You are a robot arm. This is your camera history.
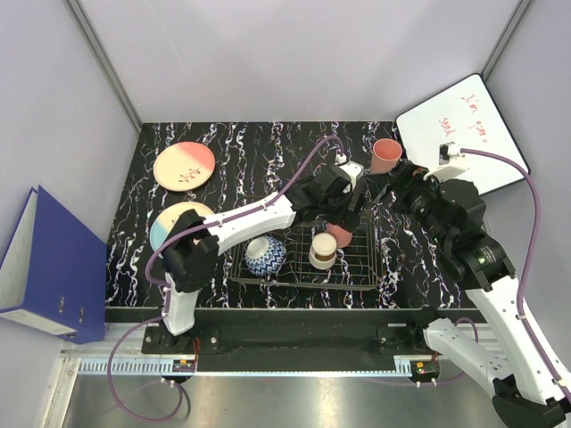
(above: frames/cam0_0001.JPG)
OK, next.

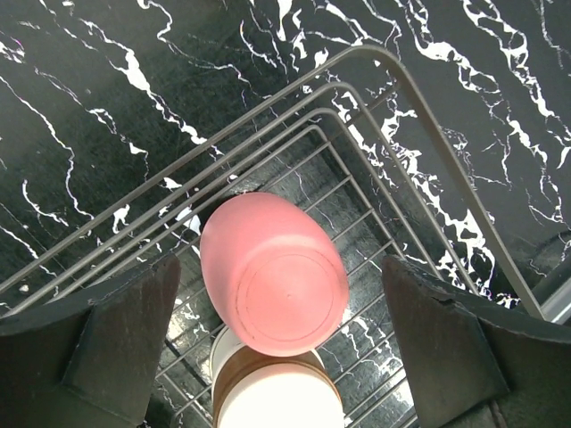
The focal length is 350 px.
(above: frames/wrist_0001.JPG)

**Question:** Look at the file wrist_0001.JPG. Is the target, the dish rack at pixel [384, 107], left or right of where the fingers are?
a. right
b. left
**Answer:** a

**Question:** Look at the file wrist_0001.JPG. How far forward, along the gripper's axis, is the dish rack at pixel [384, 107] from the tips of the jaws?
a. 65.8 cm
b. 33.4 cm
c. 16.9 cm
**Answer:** c

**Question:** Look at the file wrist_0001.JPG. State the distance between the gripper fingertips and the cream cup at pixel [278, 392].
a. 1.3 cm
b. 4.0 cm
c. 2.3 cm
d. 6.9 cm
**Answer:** d

